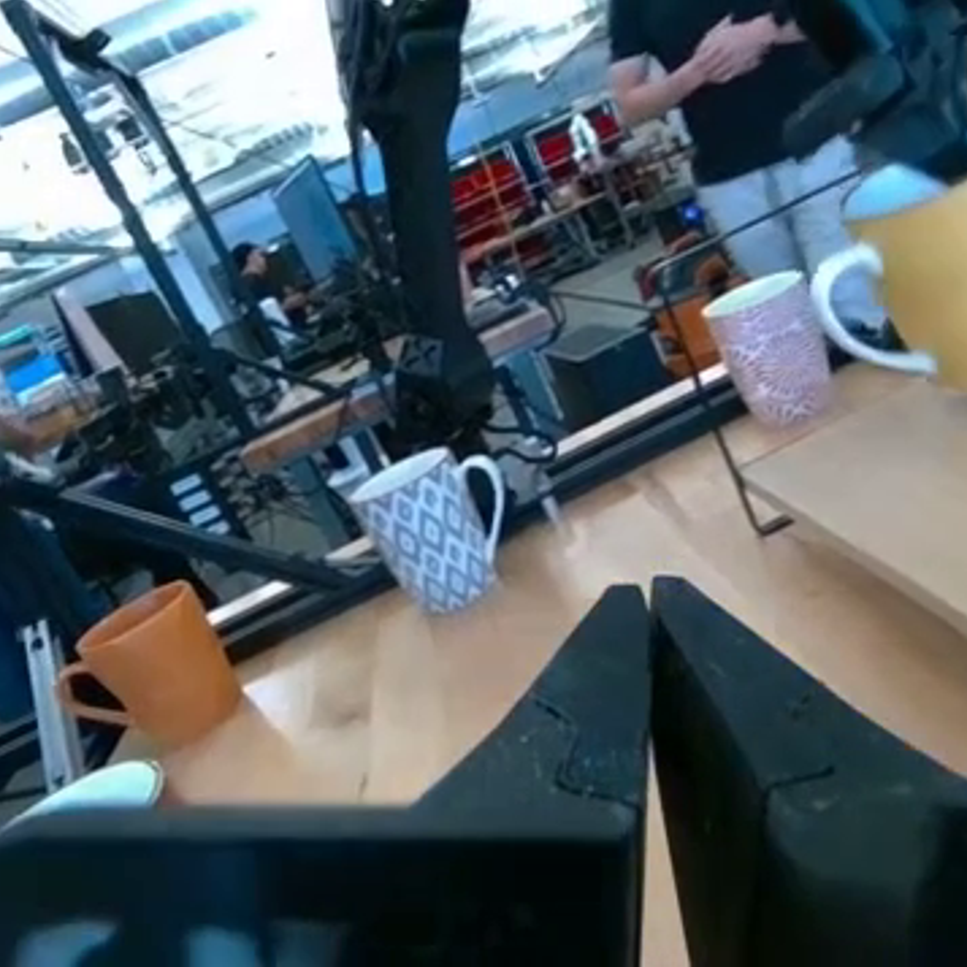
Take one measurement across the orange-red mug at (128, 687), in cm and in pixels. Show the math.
Actual size ≈ 12.3 cm
Edge pixels: (74, 714), (217, 643)
Size in pixels = sqrt((217 - 74)^2 + (714 - 643)^2) = 160 px
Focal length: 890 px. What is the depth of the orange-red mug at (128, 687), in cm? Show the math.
Distance from the camera = focal length * actual size / size in pixels = 890 * 12.3 / 160 = 68.4 cm
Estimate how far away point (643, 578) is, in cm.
57.7
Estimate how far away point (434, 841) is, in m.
0.036
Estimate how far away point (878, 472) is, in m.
0.464
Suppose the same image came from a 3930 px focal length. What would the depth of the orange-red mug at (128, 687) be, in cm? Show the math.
Distance from the camera = focal length * actual size / size in pixels = 3930 * 12.3 / 160 = 302.1 cm
